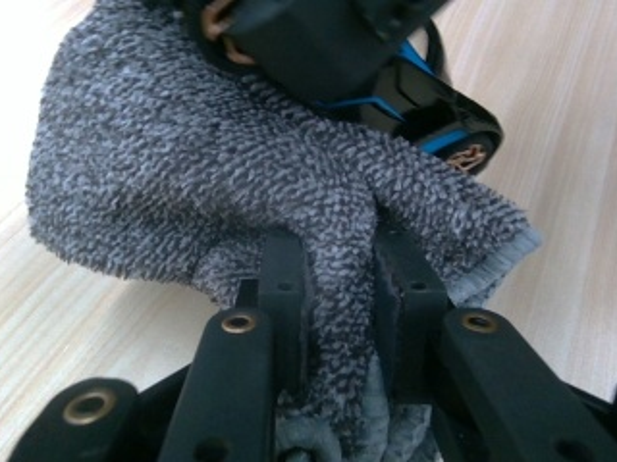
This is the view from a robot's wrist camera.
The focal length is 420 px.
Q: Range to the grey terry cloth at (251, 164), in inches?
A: 3.5
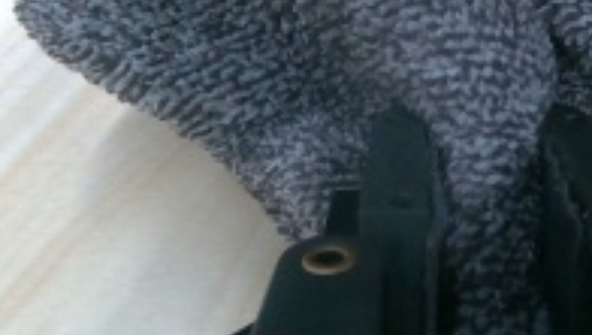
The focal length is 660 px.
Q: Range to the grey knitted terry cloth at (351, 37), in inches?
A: 3.6
